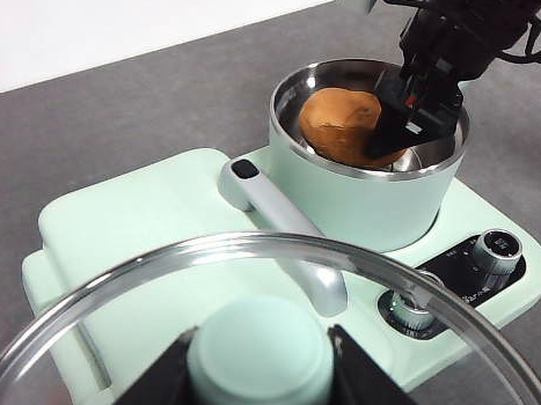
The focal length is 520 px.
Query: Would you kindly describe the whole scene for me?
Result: A mint-green cooking appliance with a round pot, a flat covered section and control knobs sits on a dark grey surface. A black gripper reaches into the pot, where there is an orange-brown item. In the foreground, a clear glass lid with a mint-green knob is held close to the camera.
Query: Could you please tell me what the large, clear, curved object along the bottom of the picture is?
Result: A glass lid
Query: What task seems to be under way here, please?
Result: The robot seems to be handling a pot's lid while another gripper works with a brown item inside the pot.
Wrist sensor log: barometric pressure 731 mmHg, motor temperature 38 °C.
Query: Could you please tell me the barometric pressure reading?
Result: 731 mmHg
Query: Depth estimate for the dark control panel @ (461,278), please.
Result: 412 millimeters
Query: distance camera the point at (104,398)
Result: 310 millimeters
